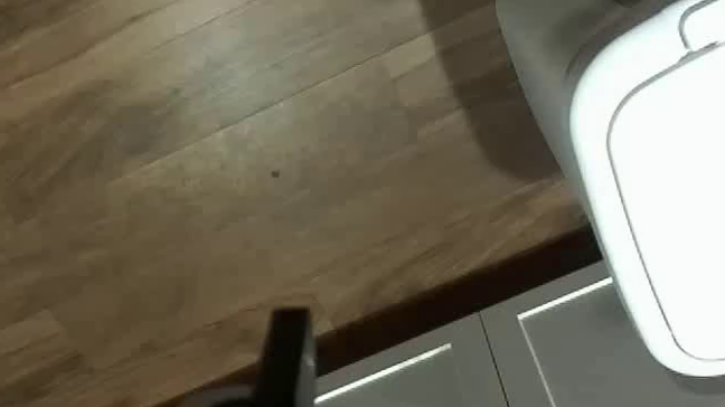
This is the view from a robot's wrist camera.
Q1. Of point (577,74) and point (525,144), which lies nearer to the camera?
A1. Point (577,74)

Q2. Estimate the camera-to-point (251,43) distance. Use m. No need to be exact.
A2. 1.2 m

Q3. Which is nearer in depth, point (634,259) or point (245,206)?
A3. Point (634,259)

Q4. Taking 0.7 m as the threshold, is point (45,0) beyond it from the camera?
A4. Yes

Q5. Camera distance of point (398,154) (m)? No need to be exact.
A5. 1.3 m

